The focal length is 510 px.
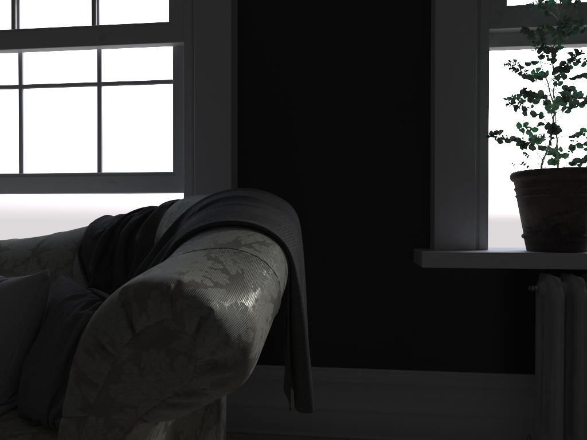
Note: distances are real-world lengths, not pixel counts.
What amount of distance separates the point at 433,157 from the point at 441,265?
1.70 ft

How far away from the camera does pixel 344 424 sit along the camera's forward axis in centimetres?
244

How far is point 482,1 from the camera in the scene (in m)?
2.27

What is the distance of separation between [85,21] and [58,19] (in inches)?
5.5

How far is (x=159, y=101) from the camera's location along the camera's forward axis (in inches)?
99.9

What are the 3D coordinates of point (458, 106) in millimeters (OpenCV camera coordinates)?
(735, -549, 2260)

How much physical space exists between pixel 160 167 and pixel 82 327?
1213 millimetres

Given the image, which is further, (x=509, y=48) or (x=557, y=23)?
(x=509, y=48)

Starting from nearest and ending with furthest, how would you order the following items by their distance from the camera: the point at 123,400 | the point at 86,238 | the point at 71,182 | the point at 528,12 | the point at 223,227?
the point at 123,400 < the point at 223,227 < the point at 86,238 < the point at 528,12 < the point at 71,182

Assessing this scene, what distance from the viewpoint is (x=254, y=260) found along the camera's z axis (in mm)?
1012

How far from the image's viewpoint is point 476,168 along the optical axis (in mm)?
2301

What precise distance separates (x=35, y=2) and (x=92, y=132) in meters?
0.70

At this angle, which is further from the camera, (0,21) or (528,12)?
(0,21)

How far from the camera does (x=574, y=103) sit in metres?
2.05

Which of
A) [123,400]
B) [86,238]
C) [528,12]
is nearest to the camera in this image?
[123,400]

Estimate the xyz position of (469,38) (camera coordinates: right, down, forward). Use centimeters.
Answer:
(78, -85, 225)

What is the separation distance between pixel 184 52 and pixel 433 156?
1273 millimetres

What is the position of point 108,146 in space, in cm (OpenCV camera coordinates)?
(-94, -42, 257)

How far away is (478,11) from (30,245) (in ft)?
7.12

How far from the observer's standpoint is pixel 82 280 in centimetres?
184

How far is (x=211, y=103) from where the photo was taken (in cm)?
239

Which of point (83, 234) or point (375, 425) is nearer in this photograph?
point (83, 234)

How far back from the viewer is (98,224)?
1.98m
